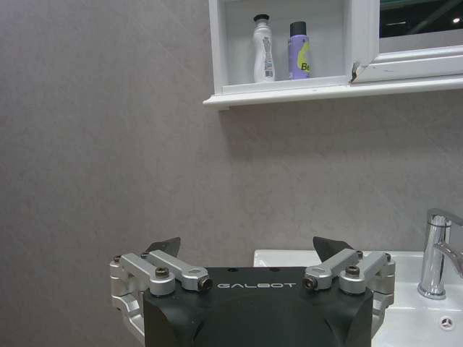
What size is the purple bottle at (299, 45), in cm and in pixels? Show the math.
Actual size ~ 11.6 cm
Endpoints: (299, 22), (299, 78)
Apparent size = 78 - 22 = 56 px
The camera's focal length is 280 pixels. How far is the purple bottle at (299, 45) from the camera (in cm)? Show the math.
Depth = focal length * actual size / apparent size = 280 * 11.6 / 56 = 58.0 cm
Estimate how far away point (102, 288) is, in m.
0.861
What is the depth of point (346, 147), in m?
0.657
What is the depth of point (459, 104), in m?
0.601
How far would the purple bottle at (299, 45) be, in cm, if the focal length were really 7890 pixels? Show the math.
Depth = focal length * actual size / apparent size = 7890 * 11.6 / 56 = 1634.4 cm
